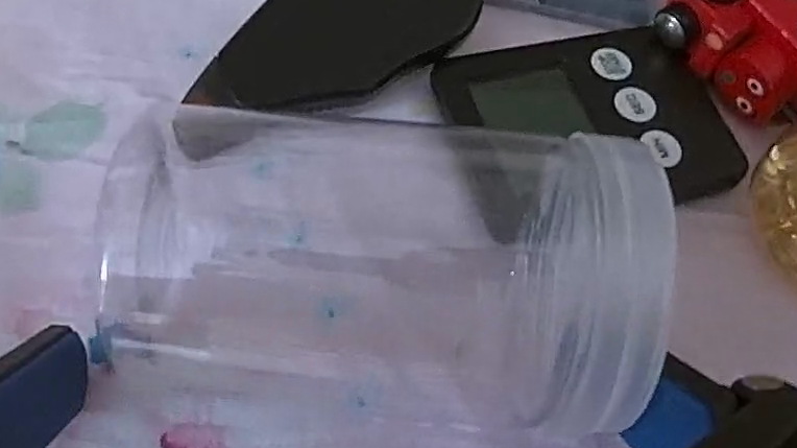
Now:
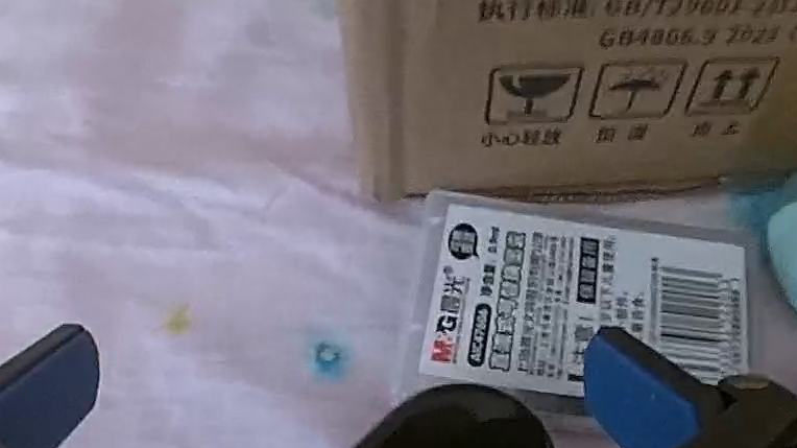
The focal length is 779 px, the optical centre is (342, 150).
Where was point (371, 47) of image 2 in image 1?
out of view
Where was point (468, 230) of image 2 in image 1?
out of view
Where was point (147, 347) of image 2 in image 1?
out of view
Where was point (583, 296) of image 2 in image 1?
out of view
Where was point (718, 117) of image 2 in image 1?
out of view
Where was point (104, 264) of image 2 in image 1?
out of view
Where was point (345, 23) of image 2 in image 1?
out of view
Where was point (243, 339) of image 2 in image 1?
out of view
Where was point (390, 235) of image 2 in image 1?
out of view
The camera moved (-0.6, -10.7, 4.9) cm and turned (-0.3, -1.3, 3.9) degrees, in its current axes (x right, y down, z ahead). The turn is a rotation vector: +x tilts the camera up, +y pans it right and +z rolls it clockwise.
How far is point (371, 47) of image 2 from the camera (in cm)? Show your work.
Same point in image 1: out of view, so can't triangulate
Estimated depth ≈ 15.0 cm
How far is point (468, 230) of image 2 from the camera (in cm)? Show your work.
Same point in image 1: out of view, so can't triangulate
Estimated depth ≈ 18.1 cm
